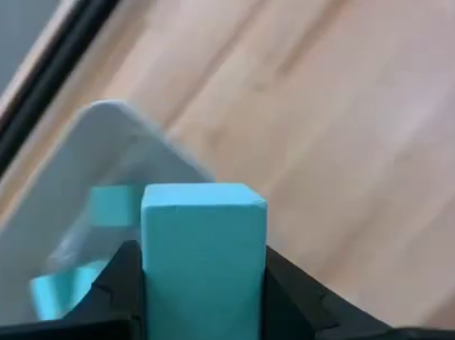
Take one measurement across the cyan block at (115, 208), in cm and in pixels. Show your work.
Physical size ≈ 2.9 cm
Edges: (115, 186), (115, 226)
Apparent size = 226 - 186 = 40 px
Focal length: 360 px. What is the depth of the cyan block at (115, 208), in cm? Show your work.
Distance = focal length × physical size / apparent size = 360 × 2.9 / 40 = 26.1 cm
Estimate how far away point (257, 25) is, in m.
0.259
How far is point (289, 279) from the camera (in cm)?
8.3
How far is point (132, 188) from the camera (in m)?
0.260
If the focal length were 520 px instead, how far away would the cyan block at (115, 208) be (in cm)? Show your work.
Distance = focal length × physical size / apparent size = 520 × 2.9 / 40 = 37.7 cm
